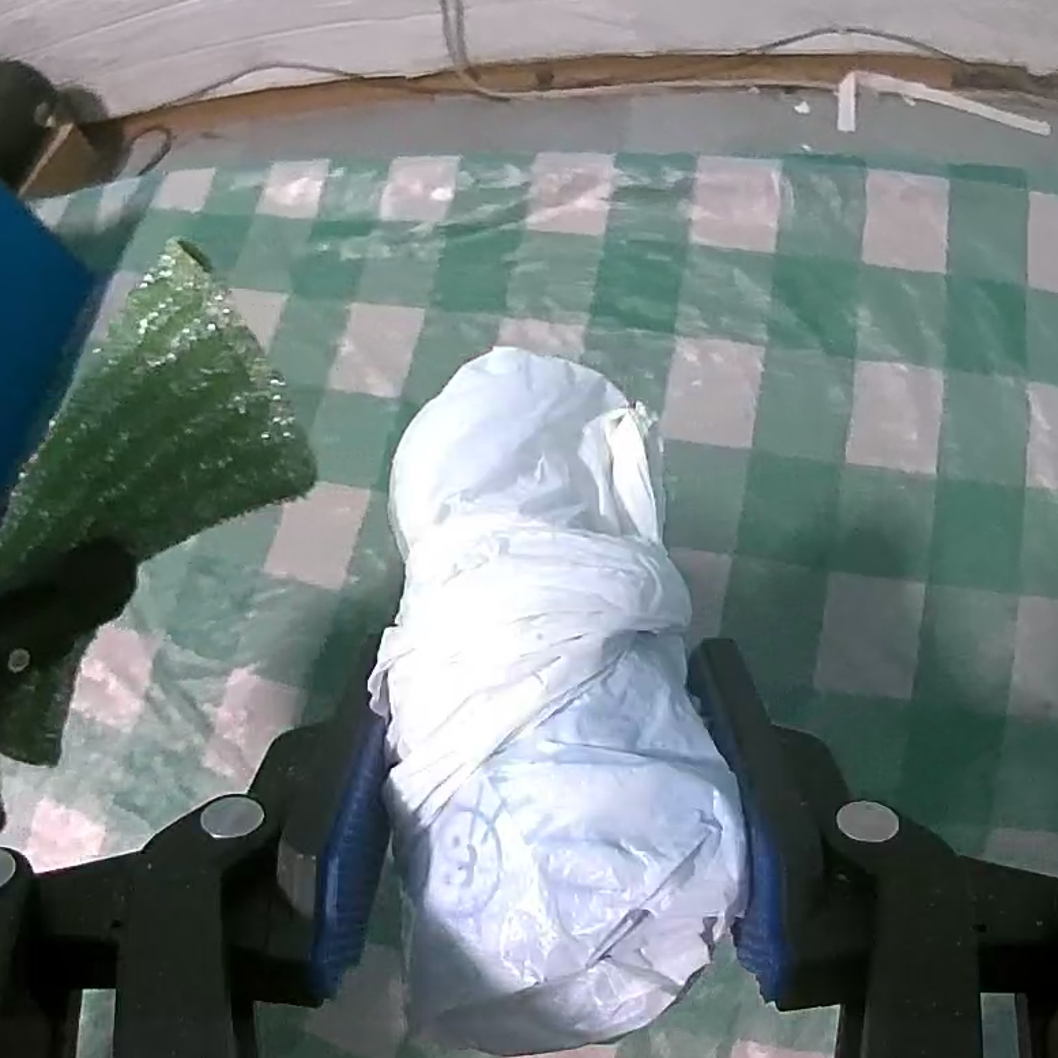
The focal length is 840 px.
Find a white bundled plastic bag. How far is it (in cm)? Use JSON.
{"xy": [564, 808], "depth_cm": 8.0}
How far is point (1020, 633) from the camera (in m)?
0.213
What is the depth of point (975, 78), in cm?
72.8
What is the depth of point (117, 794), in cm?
23.9
